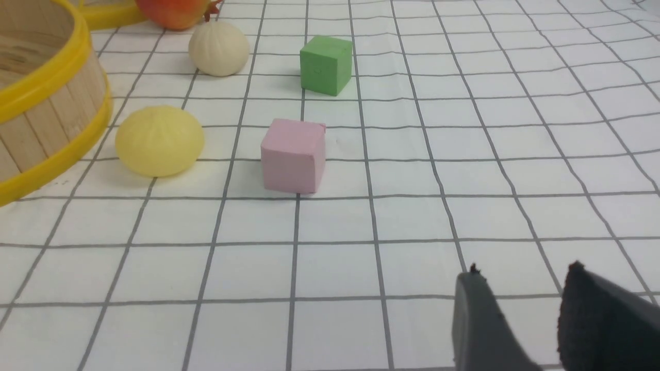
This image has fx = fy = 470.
Depth to the surface at column 357, row 183, please.
A: 0.315 m B: 0.544 m
A
which is nearer, the surface at column 398, row 112 or the surface at column 180, row 340
A: the surface at column 180, row 340 B: the surface at column 398, row 112
A
What's the camera depth reading for the surface at column 137, row 134?
A: 0.292 m B: 0.453 m C: 0.703 m D: 0.188 m
A
Estimate depth: the surface at column 369, row 287.
A: 1.136 m B: 0.253 m C: 2.408 m D: 0.536 m
B
Judging from the image, how far is the surface at column 357, row 183 from the surface at column 398, row 112?
A: 0.164 m B: 0.093 m
B
Estimate how far the surface at column 597, row 103 lies from the surface at column 369, row 287 in the physical scene.
A: 0.165 m B: 0.441 m C: 0.270 m D: 0.101 m
C
what is distance of the surface at column 508, row 190 to the camera
A: 0.682 m B: 0.311 m
B
